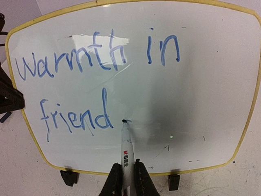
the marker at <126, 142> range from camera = 4in
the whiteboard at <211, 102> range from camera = 5in
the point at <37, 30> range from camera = 4in
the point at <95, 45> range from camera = 5in
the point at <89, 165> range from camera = 7in
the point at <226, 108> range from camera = 5in
